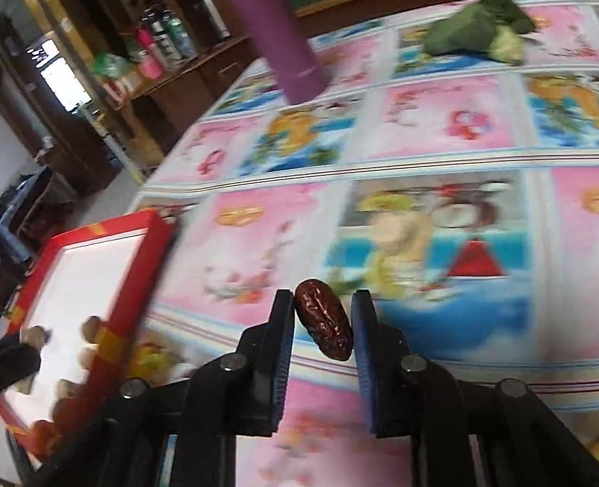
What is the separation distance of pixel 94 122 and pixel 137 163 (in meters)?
0.47

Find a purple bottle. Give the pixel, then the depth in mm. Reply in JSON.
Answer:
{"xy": [269, 29], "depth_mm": 318}

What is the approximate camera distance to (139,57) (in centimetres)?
157.9

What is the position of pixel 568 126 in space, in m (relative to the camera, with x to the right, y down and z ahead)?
(0.202, -0.085, 0.176)

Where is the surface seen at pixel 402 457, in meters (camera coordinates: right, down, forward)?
(0.043, 0.096, 0.119)

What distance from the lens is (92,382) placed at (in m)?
0.20

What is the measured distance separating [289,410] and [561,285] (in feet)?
0.50

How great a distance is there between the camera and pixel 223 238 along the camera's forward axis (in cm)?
27.7

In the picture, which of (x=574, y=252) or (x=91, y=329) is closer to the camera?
(x=574, y=252)

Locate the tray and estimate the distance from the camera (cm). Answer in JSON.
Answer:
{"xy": [130, 292], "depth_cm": 25.2}

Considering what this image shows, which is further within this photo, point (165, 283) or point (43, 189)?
point (43, 189)

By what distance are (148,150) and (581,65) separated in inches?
90.61

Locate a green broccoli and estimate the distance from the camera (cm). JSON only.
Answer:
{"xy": [479, 24], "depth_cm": 25.0}

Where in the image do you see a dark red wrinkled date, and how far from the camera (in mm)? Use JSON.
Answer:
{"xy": [325, 320], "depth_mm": 121}

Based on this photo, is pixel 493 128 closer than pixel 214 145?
Yes

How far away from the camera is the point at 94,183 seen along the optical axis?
3346 millimetres

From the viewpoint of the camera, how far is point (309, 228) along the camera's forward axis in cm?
23.7

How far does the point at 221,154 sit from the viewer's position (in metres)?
0.39

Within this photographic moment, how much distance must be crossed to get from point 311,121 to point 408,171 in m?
0.16

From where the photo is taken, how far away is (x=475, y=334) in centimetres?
13.9

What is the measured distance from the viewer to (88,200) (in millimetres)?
3467
